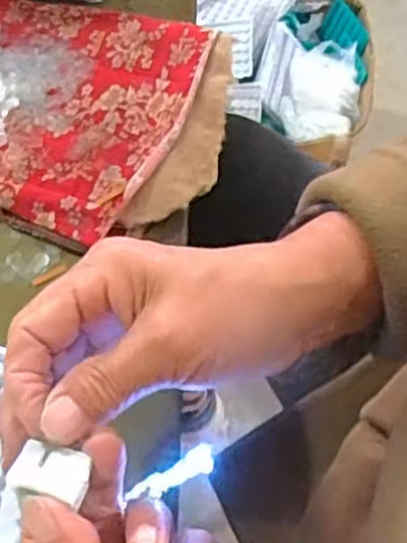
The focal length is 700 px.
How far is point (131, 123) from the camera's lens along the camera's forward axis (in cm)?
42.9

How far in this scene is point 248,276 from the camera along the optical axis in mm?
273

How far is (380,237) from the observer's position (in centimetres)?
28.4

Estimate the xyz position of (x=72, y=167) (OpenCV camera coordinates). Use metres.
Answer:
(-0.079, -0.063, 0.415)

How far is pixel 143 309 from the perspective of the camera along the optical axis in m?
0.267

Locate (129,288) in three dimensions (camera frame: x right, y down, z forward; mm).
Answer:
(-29, 6, 270)

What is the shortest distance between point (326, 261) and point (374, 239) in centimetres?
2.1

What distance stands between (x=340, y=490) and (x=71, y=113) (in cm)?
26.7

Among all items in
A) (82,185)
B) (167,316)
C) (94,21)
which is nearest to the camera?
(167,316)

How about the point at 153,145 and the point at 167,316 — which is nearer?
the point at 167,316

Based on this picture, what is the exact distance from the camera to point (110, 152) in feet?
1.382

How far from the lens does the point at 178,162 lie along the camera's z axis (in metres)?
0.421

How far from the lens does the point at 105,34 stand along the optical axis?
1.478 feet

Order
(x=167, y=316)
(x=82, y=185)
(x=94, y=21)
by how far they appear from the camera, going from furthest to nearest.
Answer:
(x=94, y=21), (x=82, y=185), (x=167, y=316)

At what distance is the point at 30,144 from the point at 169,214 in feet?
0.319

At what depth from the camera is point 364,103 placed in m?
0.992

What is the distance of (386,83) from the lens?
4.308 ft

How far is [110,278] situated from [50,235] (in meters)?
0.146

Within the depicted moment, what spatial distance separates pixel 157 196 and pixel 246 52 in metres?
0.611

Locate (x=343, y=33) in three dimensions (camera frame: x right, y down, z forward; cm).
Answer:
(20.9, -35.4, 102.9)

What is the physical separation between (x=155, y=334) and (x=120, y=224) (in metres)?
0.151
